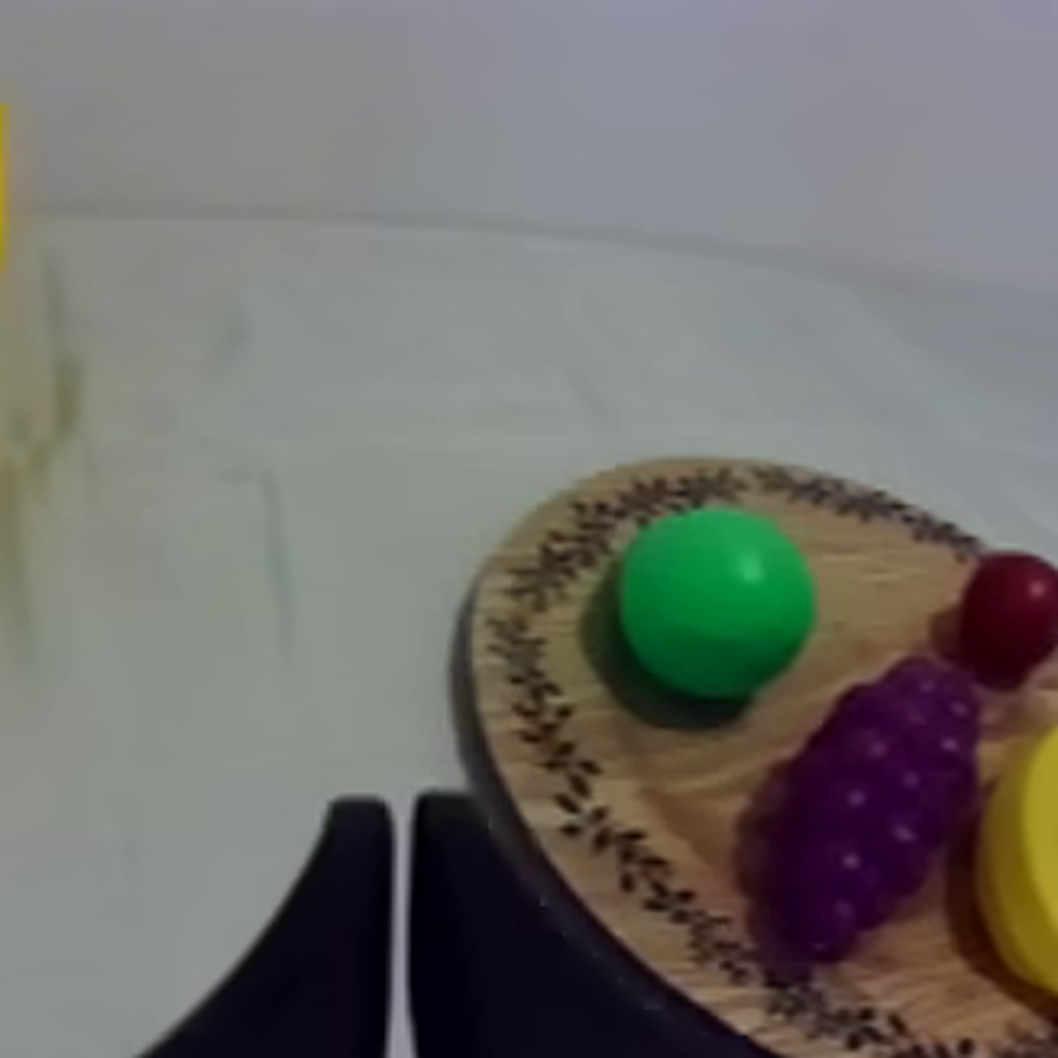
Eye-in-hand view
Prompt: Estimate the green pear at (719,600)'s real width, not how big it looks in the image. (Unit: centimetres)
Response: 6.9 centimetres

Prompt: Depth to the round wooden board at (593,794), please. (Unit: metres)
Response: 0.391 metres

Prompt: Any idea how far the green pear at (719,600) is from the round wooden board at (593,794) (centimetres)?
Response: 7.8 centimetres

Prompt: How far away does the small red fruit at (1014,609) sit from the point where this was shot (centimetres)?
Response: 46.6 centimetres

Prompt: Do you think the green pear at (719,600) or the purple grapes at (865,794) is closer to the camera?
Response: The purple grapes

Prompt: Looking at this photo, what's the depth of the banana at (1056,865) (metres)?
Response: 0.360 metres

